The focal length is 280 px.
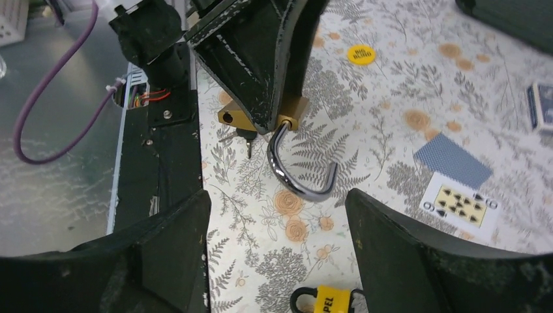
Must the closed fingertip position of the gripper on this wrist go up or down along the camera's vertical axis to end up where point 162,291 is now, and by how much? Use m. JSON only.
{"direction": "down", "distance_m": 0.024}

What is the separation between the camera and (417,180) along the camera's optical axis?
0.385 m

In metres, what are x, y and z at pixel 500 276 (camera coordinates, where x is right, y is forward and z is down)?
(0.037, 0.047, 0.020)

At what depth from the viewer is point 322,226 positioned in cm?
36.1

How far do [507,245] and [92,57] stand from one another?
0.748 metres

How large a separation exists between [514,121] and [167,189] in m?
0.527

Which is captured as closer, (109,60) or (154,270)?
(154,270)

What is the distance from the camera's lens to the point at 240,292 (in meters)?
0.328

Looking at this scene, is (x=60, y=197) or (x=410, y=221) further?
(x=60, y=197)

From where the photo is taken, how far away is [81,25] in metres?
0.615

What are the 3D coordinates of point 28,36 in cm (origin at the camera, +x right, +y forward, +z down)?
(-54.3, 60.5, -26.8)

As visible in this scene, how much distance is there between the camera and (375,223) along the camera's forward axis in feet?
0.336

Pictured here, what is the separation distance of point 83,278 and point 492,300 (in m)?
0.077

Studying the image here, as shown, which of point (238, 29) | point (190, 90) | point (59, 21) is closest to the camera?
point (238, 29)

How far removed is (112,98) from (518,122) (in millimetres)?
664

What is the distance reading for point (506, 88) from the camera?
456mm

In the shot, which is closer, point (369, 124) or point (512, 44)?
point (369, 124)

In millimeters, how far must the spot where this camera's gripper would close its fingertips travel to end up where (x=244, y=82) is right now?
89

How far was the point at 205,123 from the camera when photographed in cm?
45.6

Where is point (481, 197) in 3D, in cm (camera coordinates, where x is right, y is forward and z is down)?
(26.6, 36.6, 5.0)

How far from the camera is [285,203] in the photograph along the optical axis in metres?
0.380

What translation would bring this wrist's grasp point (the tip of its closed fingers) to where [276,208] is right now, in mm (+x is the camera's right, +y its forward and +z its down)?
(-2, 228, 47)

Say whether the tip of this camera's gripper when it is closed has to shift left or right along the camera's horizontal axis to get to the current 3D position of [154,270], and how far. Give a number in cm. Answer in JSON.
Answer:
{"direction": "left", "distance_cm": 3.7}

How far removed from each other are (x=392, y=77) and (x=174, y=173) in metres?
0.390

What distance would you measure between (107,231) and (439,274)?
413 mm

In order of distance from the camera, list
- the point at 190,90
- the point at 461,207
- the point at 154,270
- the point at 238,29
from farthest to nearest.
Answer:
1. the point at 190,90
2. the point at 461,207
3. the point at 238,29
4. the point at 154,270

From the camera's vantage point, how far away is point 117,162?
0.426 m
